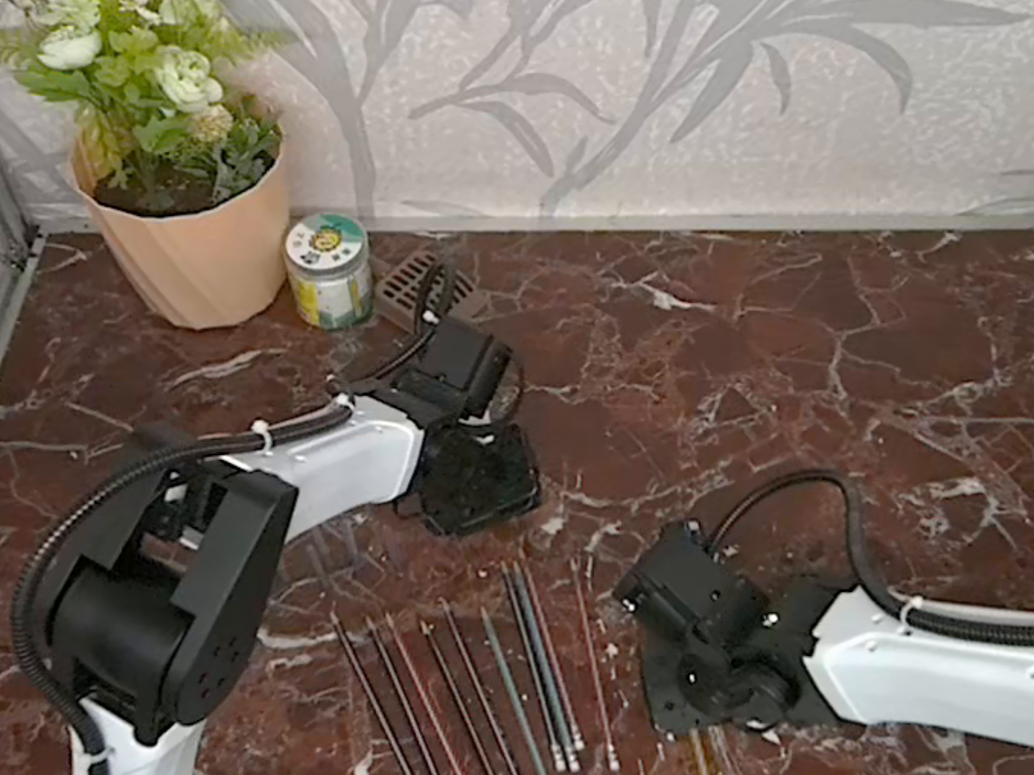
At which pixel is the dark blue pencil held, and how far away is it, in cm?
(382, 658), 91.4 cm
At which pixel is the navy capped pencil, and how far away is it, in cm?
(558, 759), 86.2 cm
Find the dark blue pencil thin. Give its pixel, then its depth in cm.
(340, 629), 93.2 cm
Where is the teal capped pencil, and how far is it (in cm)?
(504, 666), 91.1 cm
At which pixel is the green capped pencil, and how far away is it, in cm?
(526, 586), 95.3 cm
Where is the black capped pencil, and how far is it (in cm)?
(469, 723), 88.0 cm
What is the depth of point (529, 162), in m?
1.21
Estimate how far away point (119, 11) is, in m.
0.94
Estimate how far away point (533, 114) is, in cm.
116.8
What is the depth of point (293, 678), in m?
0.91
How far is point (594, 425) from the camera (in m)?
1.07
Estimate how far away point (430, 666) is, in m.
0.91
